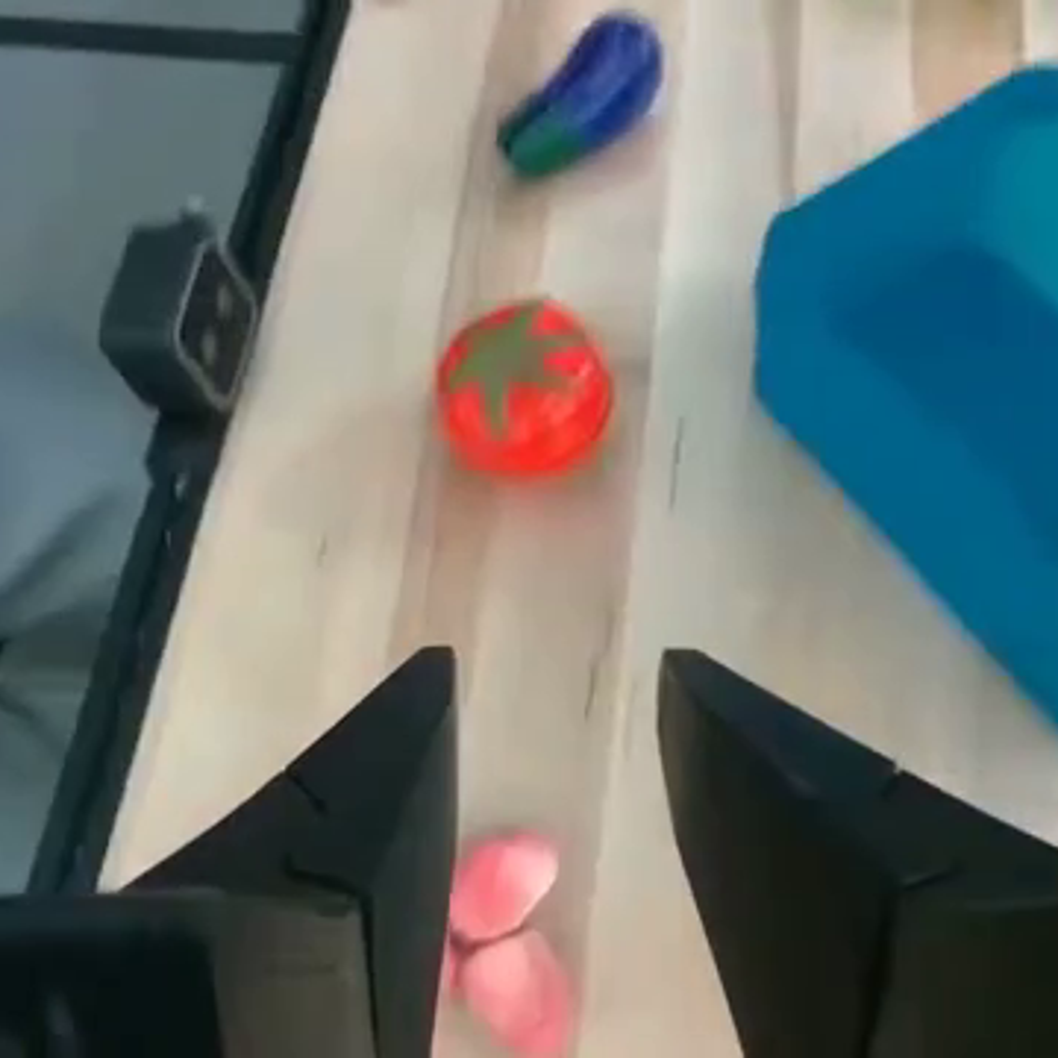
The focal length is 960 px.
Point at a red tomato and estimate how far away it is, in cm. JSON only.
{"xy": [527, 386], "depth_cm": 27.6}
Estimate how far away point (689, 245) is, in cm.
34.6
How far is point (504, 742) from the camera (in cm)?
28.3
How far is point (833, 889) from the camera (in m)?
0.066
